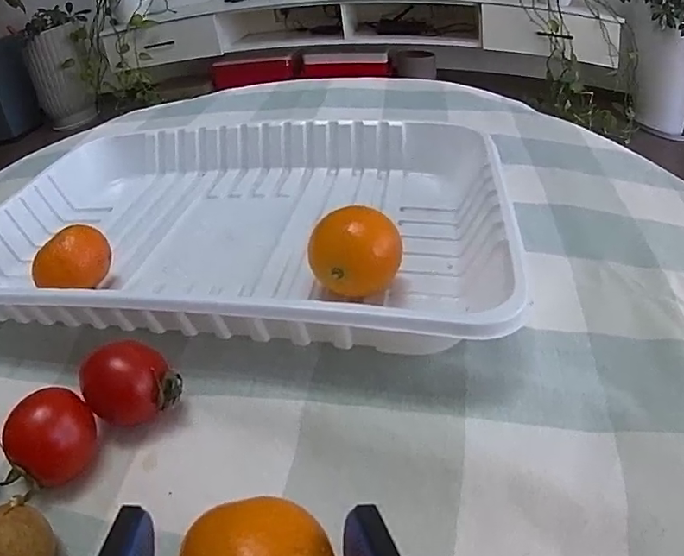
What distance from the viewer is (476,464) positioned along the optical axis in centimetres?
14.7

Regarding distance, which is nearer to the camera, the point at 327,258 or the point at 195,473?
the point at 195,473

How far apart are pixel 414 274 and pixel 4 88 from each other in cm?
272.8

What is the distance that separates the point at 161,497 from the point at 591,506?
0.13 meters

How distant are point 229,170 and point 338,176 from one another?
7.6 centimetres

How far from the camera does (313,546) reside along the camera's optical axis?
0.331 feet

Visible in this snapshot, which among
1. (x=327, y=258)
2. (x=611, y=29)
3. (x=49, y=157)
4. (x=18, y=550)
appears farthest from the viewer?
(x=611, y=29)

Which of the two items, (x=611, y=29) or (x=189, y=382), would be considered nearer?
(x=189, y=382)

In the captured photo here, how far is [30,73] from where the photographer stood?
2.16 metres

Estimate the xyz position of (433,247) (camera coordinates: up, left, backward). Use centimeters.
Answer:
(1.5, -4.2, -24.3)

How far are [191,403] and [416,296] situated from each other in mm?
97

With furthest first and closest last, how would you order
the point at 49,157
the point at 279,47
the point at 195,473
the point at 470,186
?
the point at 279,47, the point at 49,157, the point at 470,186, the point at 195,473

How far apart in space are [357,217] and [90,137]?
0.37 meters

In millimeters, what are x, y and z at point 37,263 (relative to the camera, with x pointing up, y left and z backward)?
(11, 134, -210)

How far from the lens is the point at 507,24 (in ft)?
6.15

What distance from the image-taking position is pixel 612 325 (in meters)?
0.20

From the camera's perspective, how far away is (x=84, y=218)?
1.007ft

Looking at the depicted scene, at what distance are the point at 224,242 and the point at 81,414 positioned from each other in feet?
0.43

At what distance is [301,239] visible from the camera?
0.26 metres

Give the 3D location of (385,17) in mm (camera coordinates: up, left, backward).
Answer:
(1129, -227, -2099)

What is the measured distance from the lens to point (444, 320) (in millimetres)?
150

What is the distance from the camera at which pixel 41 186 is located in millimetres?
298

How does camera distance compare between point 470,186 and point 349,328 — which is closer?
point 349,328
